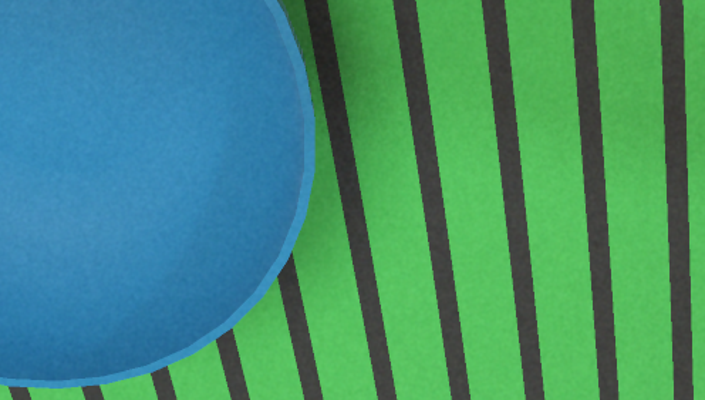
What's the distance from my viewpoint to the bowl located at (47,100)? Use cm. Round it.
around 34 cm
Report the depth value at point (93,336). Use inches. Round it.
around 14 in
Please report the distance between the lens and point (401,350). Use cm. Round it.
around 38 cm
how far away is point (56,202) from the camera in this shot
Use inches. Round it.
around 14 in
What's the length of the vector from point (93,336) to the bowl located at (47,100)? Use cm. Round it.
around 8 cm
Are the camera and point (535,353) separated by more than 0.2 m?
yes
